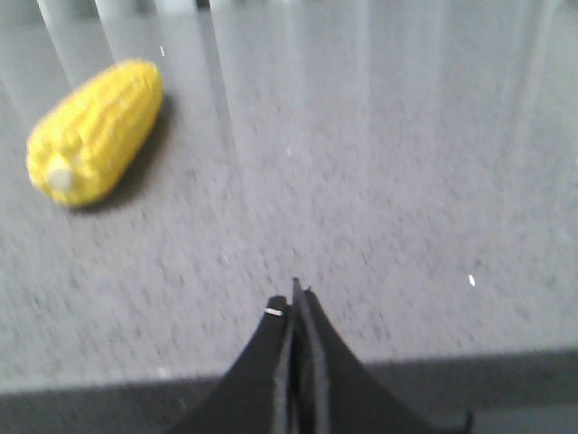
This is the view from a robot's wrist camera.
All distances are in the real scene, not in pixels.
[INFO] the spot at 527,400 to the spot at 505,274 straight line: 50 millimeters
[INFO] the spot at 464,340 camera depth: 169 millimeters
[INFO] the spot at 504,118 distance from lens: 312 millimeters
